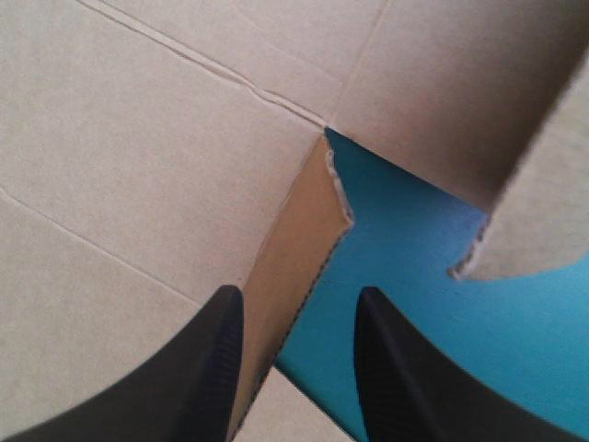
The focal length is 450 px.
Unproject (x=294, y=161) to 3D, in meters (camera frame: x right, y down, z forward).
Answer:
(0.000, -0.015, 0.182)

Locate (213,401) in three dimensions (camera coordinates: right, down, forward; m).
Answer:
(-0.015, 0.038, 0.087)

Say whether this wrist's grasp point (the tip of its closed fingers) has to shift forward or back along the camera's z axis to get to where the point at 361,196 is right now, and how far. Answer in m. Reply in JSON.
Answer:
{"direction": "forward", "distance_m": 0.060}

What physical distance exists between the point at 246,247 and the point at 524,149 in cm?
11.5

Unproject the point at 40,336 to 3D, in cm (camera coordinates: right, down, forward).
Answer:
(-12.9, 7.0, 23.3)

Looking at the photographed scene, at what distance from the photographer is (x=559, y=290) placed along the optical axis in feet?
0.580

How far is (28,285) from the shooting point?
22.6 centimetres

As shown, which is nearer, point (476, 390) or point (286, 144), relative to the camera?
point (476, 390)

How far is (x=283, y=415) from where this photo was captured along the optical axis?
216 mm

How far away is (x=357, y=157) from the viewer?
17.8 cm

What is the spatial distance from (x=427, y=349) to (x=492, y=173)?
101 mm

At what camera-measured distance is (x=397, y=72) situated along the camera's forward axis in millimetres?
166

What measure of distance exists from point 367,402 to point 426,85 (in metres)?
0.112

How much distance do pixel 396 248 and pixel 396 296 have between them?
2.1cm

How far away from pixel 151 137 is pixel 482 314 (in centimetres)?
15.4

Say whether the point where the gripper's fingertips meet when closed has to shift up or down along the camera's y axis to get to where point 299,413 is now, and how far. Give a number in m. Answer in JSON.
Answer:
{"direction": "down", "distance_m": 0.068}

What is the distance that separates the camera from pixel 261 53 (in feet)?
0.570

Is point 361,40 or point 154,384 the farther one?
point 361,40

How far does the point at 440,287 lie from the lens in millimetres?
186

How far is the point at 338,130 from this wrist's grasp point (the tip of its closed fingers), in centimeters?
8.1

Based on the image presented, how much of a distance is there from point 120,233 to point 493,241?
0.519 feet

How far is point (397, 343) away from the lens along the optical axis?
3.54 inches

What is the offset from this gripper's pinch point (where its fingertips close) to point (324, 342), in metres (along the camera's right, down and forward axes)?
(0.012, 0.032, 0.081)

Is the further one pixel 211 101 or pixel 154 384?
pixel 211 101

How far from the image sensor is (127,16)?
180 mm
